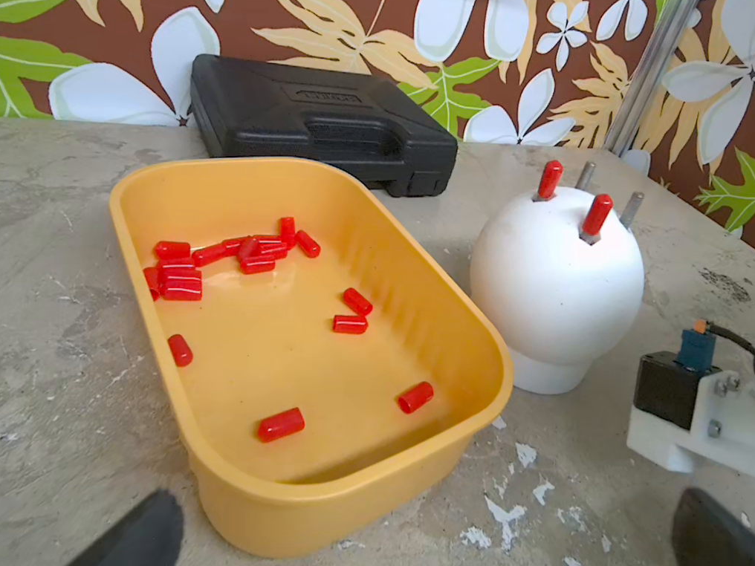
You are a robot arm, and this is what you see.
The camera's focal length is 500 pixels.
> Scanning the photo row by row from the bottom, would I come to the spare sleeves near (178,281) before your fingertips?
No.
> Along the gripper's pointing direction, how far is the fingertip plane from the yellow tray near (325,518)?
0.066 m.
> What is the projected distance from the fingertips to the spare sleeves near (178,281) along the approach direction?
0.210 m.
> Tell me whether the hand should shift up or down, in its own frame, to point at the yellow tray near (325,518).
Down.
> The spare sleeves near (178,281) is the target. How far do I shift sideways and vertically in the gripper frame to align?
Left 0.161 m, then down 0.080 m.
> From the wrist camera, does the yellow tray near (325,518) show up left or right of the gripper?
Left.
